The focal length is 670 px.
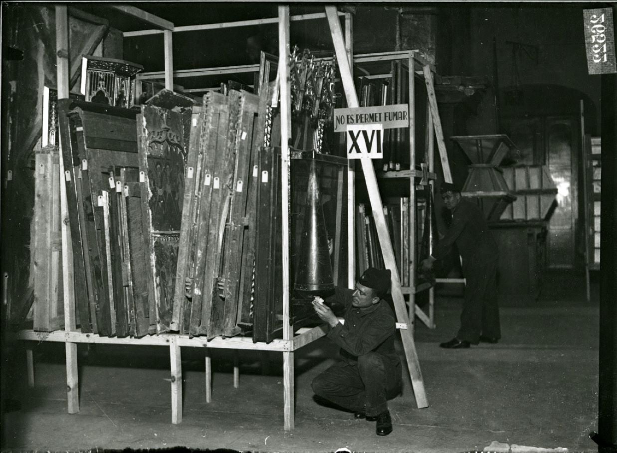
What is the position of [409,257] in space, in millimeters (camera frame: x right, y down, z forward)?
(1176, 361, 7773)

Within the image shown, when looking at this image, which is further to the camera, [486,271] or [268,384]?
[486,271]

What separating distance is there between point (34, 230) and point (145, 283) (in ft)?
3.77

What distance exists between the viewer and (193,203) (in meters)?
4.67

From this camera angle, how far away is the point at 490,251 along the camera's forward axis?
25.3 ft

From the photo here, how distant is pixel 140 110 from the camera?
4.91 m

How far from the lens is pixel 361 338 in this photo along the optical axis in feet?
15.3

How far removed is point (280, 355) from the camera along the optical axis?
7070 millimetres

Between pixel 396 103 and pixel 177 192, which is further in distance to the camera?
pixel 396 103

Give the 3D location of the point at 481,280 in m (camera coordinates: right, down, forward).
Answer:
(1.97, 0.62, 7.61)

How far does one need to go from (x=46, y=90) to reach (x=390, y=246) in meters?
3.05

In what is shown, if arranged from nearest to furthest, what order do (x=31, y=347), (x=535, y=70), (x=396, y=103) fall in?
(x=31, y=347) < (x=396, y=103) < (x=535, y=70)

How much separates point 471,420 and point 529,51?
9.82 metres

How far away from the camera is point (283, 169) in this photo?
4438 millimetres

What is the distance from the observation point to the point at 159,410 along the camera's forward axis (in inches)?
197

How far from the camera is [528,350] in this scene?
7.17 m

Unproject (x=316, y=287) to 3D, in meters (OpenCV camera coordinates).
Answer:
(0.06, 0.43, 4.70)

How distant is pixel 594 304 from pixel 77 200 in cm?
851

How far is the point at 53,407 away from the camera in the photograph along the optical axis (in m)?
5.12

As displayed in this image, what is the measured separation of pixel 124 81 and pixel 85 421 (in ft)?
8.63

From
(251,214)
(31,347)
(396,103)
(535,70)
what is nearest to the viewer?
(251,214)

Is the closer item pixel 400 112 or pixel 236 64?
pixel 400 112

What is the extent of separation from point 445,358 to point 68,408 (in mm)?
3692
